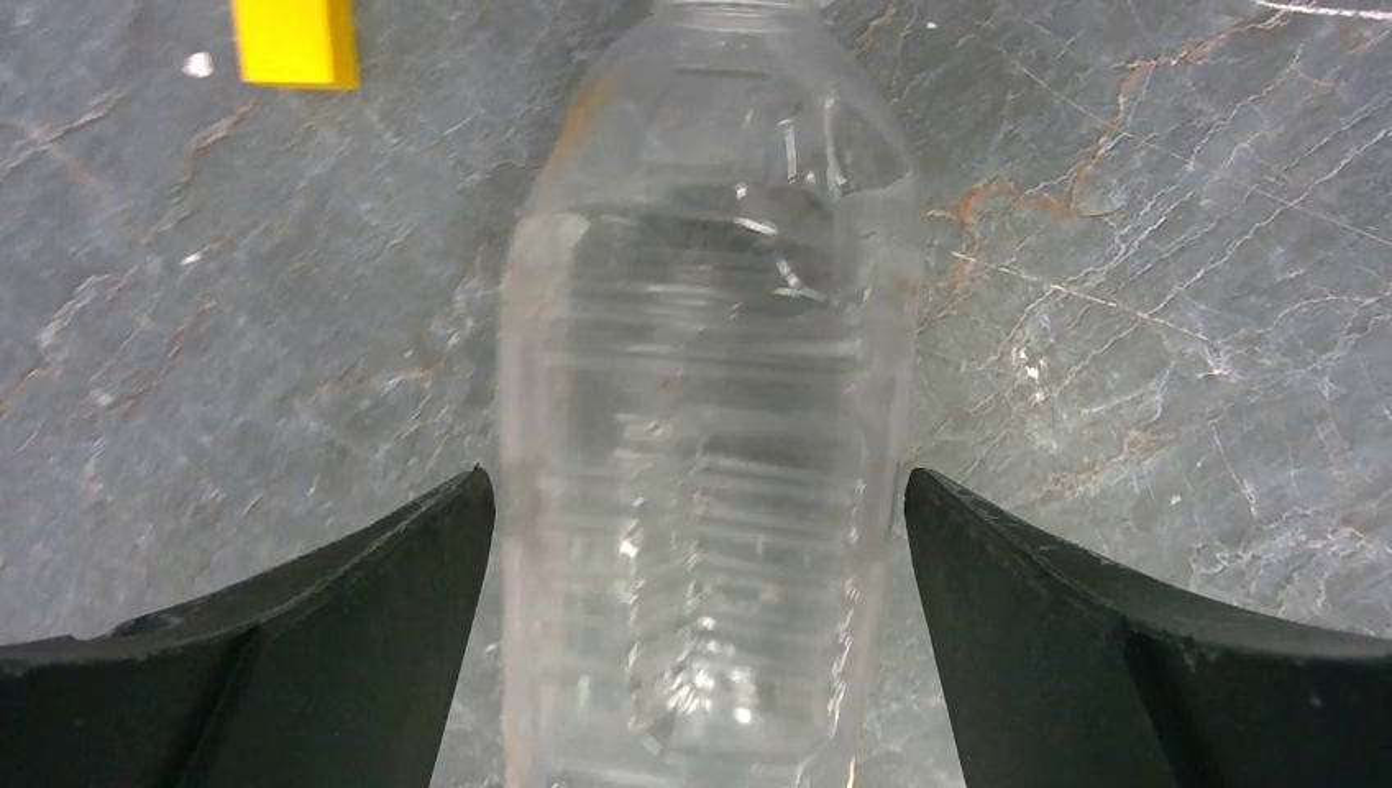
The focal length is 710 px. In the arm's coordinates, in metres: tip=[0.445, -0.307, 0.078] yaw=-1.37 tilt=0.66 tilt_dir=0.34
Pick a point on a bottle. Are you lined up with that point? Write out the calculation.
Bottle: pixel (713, 279)
Where the gripper would land if lowered straight down: (718, 425)
Offset right in the image ~ -0.001 m
Offset up in the image ~ 0.040 m
Image right, in the arm's axes = (cos(yaw), sin(yaw)) = (cos(-1.37), sin(-1.37)) = (0.199, -0.980)
Image up, in the arm's axes = (-sin(yaw), cos(yaw)) = (0.980, 0.199)
Move = offset right * image right + offset up * image up = -0.001 * (0.199, -0.980) + 0.040 * (0.980, 0.199) = (0.039, 0.009) m
New position = tip + move = (0.445, -0.307) + (0.039, 0.009) = (0.484, -0.298) m
Distance to move = sqrt(0.039**2 + 0.009**2) = 0.040 m
Lined up (within 0.02 m)? 0.040 >= 0.02, so no
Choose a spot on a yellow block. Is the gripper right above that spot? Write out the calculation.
Yellow block: pixel (297, 48)
Where the gripper would land if lowered straight down: (718, 425)
Offset right in the image ~ -0.108 m
Offset up in the image ~ 0.098 m
Image right, in the arm's axes = (cos(yaw), sin(yaw)) = (cos(-1.37), sin(-1.37)) = (0.199, -0.980)
Image up, in the arm's axes = (-sin(yaw), cos(yaw)) = (0.980, 0.199)
Move = offset right * image right + offset up * image up = -0.108 * (0.199, -0.980) + 0.098 * (0.980, 0.199) = (0.075, 0.125) m
New position = tip + move = (0.445, -0.307) + (0.075, 0.125) = (0.520, -0.182) m
Distance to move = sqrt(0.075**2 + 0.125**2) = 0.146 m
Lined up (within 0.02 m)? 0.146 >= 0.02, so no
